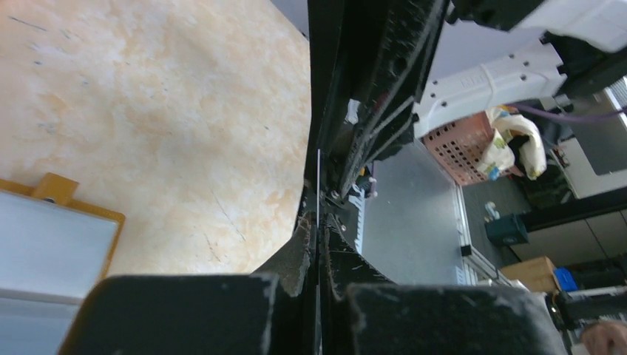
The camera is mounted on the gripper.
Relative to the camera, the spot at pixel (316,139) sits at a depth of 18.4 centimeters.
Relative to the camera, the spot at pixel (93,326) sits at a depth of 3.1 centimeters.
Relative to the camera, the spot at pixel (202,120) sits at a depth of 37.7 centimeters.
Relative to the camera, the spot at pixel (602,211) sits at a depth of 349.7 centimeters.
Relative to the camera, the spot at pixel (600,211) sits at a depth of 351.0 centimeters.
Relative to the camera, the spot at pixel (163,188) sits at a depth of 31.2 centimeters.
